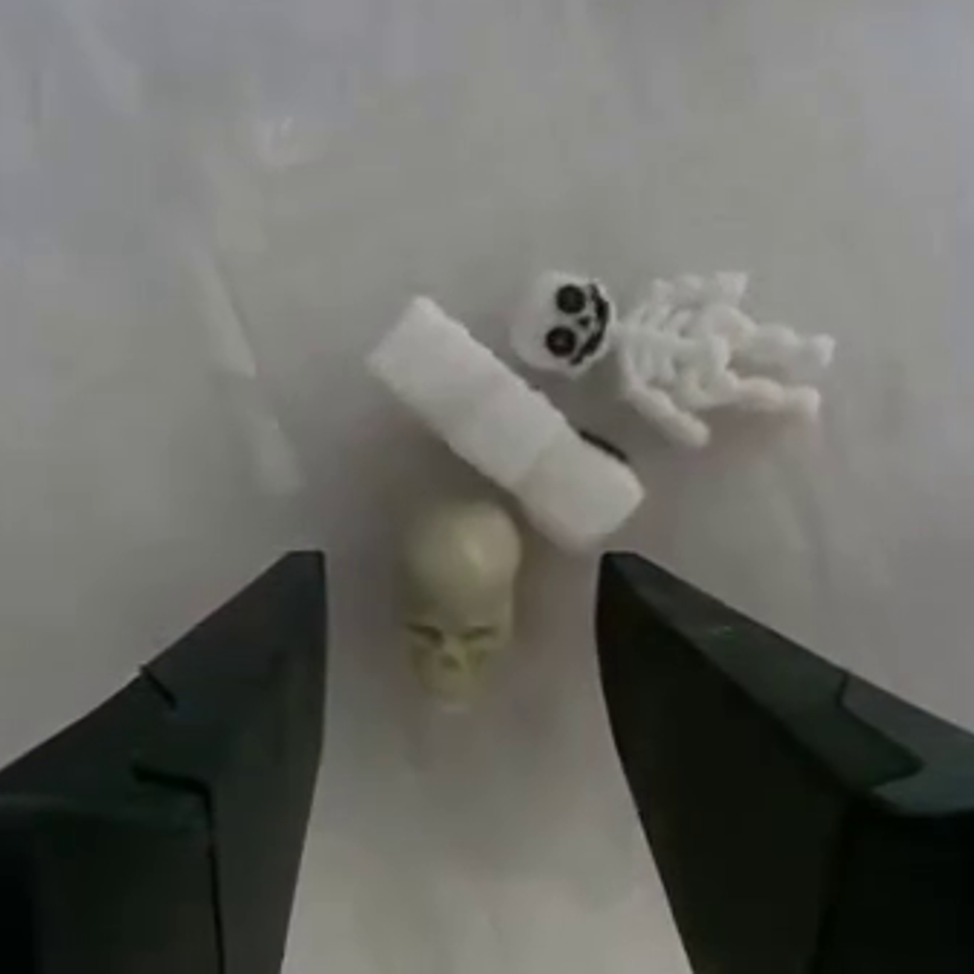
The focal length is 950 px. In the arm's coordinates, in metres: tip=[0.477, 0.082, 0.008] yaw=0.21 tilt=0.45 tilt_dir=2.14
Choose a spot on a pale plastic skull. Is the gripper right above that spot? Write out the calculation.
Pale plastic skull: pixel (459, 595)
Going straight down, the gripper lands at: (486, 607)
Error right in the picture: about -0.003 m
Error up in the picture: about 0.002 m
Picture right, in the arm's axes = (cos(yaw), sin(yaw)) = (cos(0.21), sin(0.21)) = (0.978, 0.208)
Picture up, in the arm's axes = (-sin(yaw), cos(yaw)) = (-0.208, 0.978)
Move = error right * picture right + error up * picture up = -0.003 * (0.978, 0.208) + 0.002 * (-0.208, 0.978) = (-0.003, 0.001) m
New position = tip + move = (0.477, 0.082) + (-0.003, 0.001) = (0.474, 0.083) m
Length of the move = sqrt((-0.003)^2 + 0.001^2) = 0.003 m
Lined up (within 0.02 m)? 0.003 < 0.02, so yes
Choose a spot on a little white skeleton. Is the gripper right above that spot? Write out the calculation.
Little white skeleton: pixel (682, 352)
Going straight down, the gripper lands at: (486, 607)
Error right in the picture: about 0.021 m
Error up in the picture: about 0.028 m
Picture right, in the arm's axes = (cos(yaw), sin(yaw)) = (cos(0.21), sin(0.21)) = (0.978, 0.208)
Picture up, in the arm's axes = (-sin(yaw), cos(yaw)) = (-0.208, 0.978)
Move = error right * picture right + error up * picture up = 0.021 * (0.978, 0.208) + 0.028 * (-0.208, 0.978) = (0.015, 0.032) m
New position = tip + move = (0.477, 0.082) + (0.015, 0.032) = (0.492, 0.114) m
Length of the move = sqrt(0.015^2 + 0.032^2) = 0.035 m
Lined up (within 0.02 m)? 0.035 >= 0.02, so no
